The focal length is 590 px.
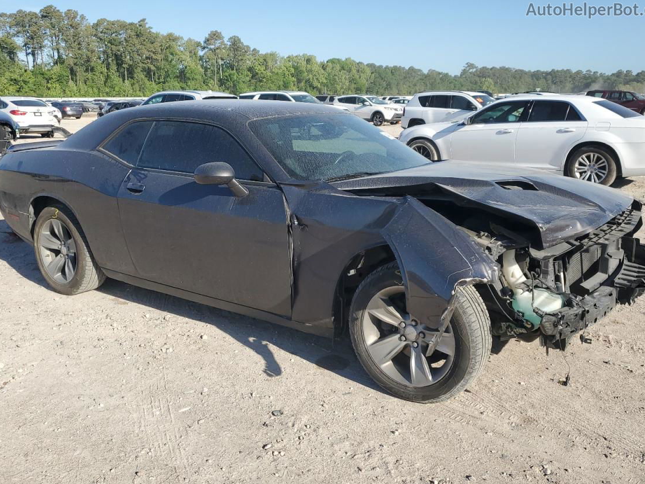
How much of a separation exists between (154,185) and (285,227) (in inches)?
47.6

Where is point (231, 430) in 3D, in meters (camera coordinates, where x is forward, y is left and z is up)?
(3.05, 0.47, -0.97)

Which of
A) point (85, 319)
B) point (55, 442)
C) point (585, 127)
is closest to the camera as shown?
point (55, 442)

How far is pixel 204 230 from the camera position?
152 inches

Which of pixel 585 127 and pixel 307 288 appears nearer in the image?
pixel 307 288

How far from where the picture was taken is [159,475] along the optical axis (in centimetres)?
271

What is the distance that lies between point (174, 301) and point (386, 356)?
2302mm

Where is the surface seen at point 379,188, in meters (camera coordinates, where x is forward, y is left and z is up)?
(3.45, -0.33, 0.32)

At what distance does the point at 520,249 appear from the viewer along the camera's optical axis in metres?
3.32

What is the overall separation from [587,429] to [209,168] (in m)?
2.52

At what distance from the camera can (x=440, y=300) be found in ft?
9.19

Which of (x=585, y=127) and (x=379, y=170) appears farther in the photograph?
(x=585, y=127)

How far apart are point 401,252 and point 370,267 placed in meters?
0.48

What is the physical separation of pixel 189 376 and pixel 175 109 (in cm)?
197

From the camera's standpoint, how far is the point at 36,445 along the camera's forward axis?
2964 mm

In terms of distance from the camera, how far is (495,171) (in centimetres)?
405

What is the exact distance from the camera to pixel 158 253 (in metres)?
4.18

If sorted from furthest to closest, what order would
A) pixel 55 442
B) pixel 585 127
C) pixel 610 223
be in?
1. pixel 585 127
2. pixel 610 223
3. pixel 55 442

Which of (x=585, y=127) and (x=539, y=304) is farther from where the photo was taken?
(x=585, y=127)

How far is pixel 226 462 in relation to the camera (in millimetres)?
2783

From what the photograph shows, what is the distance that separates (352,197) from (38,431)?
208 centimetres

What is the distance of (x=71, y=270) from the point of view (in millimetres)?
4971

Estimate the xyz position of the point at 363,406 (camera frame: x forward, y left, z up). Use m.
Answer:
(3.24, -0.23, -0.91)
